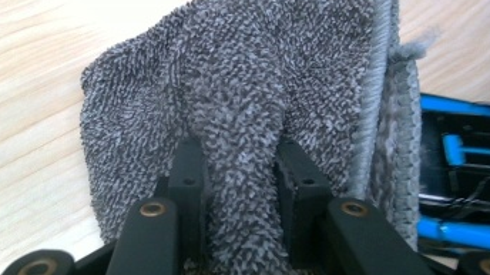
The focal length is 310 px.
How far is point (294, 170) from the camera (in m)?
0.073
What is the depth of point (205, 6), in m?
0.102
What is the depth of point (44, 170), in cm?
13.1
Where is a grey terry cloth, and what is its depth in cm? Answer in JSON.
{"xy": [269, 61], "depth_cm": 9.1}
